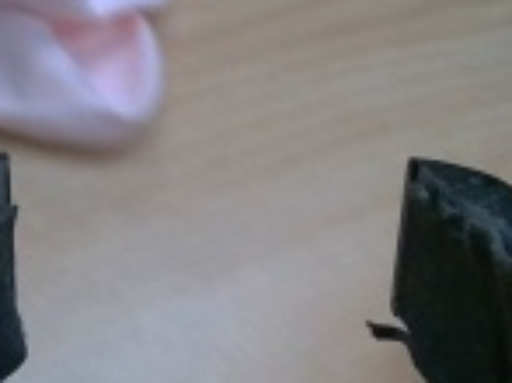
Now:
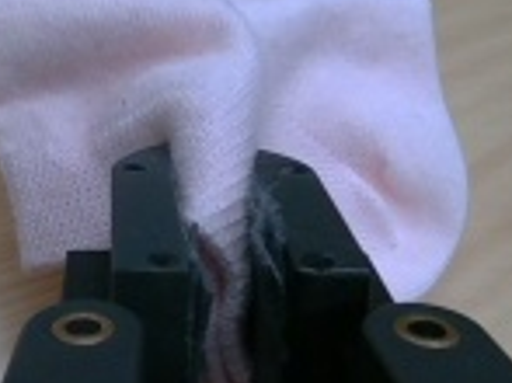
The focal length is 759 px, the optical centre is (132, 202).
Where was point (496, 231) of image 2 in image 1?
[315, 35]
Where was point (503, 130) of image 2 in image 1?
out of view
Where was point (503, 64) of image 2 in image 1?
out of view
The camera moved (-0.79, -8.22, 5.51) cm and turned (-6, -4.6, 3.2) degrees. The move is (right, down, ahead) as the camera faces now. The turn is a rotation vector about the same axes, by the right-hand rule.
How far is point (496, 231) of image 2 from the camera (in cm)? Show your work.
Match in image 1: (315, 35)
Lens distortion: small
Corrected for the turn = (315, 35) rotated by (6, 4.6, -3.2) degrees = (375, -68)
Shift in y = -68 - 231 = -299 px
Pixels from centre = -68 - 202 = -270 px
Depth = (focal length * move down - pixels from centre * move ahead) / shift = (759 * (-8.22) - (-270) * 5.51) / (-299) = (-6238.98 - (-1487.7)) / (-299) = -4751.28 / (-299) = 15.9 cm
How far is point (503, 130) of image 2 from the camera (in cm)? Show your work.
Match in image 1: out of view, so can't triangulate
Estimated depth: about 17.5 cm
